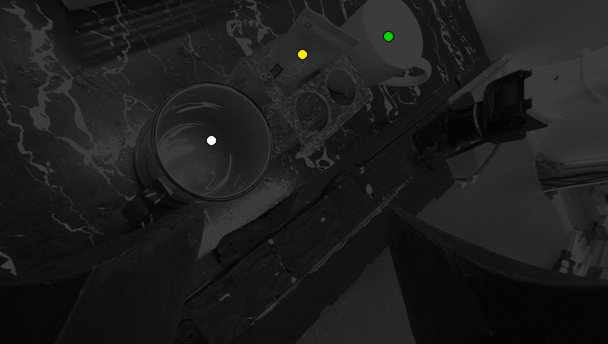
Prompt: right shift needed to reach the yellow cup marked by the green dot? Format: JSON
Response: {"answer": true}

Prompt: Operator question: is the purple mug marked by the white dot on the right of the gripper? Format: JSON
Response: {"answer": false}

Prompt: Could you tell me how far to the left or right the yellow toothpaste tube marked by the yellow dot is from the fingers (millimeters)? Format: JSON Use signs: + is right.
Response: {"right_mm": 5}

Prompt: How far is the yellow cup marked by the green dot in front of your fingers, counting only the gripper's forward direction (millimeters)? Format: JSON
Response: {"answer_mm": 221}

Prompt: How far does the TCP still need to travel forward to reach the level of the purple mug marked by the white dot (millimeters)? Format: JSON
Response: {"answer_mm": 134}

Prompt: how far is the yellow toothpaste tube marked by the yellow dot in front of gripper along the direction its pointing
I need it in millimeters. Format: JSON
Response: {"answer_mm": 139}

